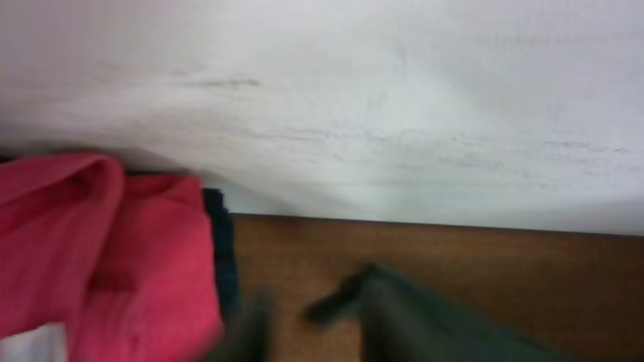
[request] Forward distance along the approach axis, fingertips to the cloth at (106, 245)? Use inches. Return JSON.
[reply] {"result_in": 2.5}
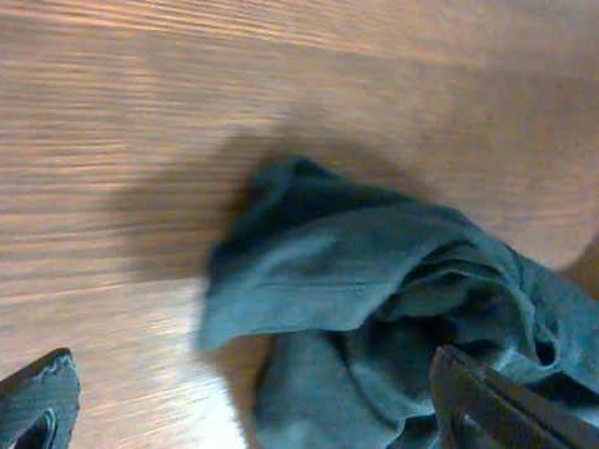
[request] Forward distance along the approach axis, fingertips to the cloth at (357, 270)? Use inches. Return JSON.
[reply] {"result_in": 2.7}
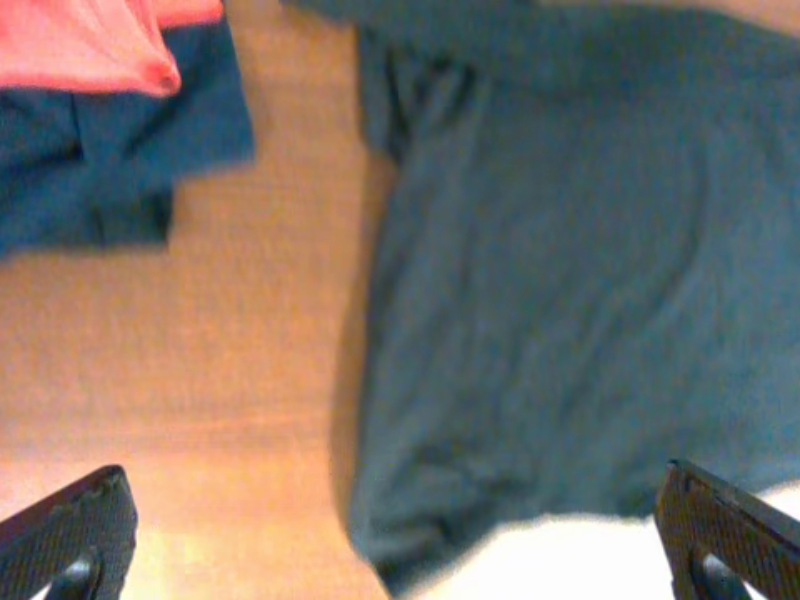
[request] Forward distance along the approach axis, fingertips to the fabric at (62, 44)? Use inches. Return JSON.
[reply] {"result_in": 8.9}
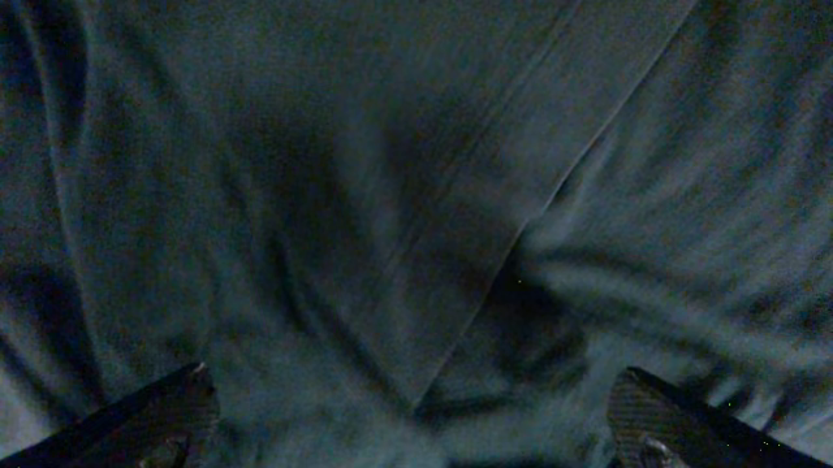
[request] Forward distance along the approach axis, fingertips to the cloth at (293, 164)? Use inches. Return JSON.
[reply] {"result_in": 1.3}
